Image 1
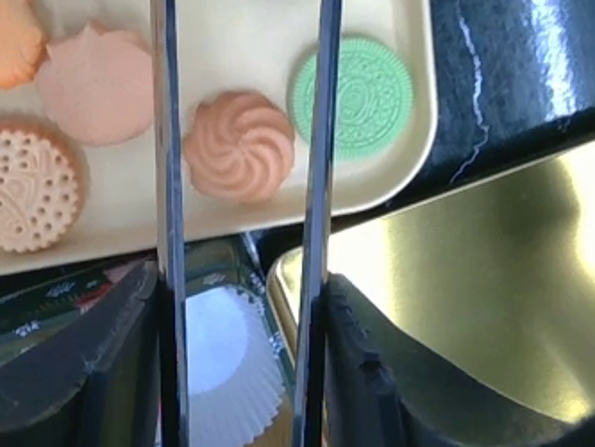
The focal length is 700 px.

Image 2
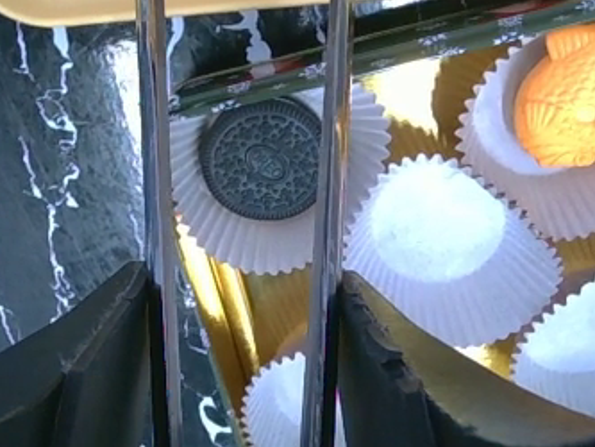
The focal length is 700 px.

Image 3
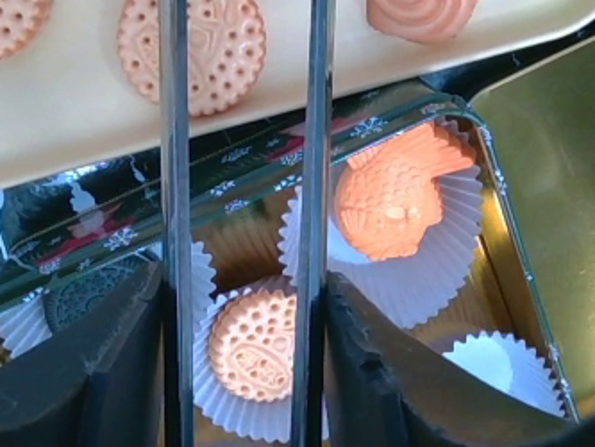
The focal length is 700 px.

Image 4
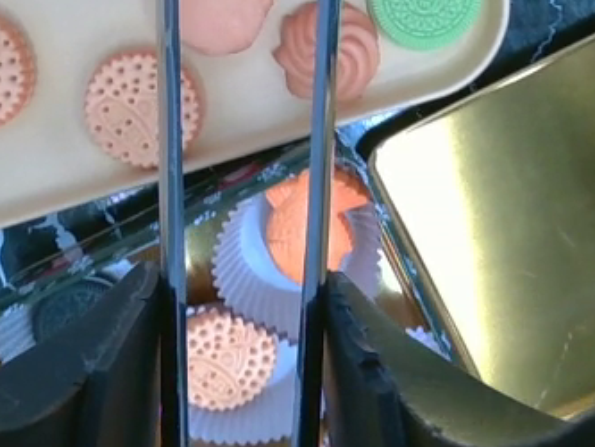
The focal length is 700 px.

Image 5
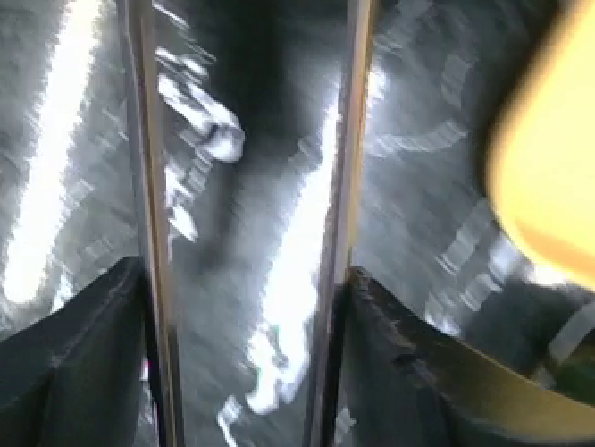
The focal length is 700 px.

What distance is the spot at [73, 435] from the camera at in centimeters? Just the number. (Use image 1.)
6.8
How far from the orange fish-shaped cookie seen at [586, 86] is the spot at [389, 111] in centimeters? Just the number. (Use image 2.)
6.2
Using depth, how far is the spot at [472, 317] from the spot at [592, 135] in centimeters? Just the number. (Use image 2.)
7.4
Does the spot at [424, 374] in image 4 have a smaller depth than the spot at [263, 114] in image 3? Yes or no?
yes
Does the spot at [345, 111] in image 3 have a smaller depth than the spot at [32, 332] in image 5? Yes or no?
no
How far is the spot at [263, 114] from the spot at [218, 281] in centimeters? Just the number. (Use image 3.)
6.3
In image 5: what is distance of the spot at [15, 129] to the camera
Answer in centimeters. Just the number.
20.1
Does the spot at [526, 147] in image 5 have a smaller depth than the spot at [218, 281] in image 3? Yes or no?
yes
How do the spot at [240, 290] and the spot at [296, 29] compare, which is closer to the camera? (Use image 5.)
spot at [296, 29]
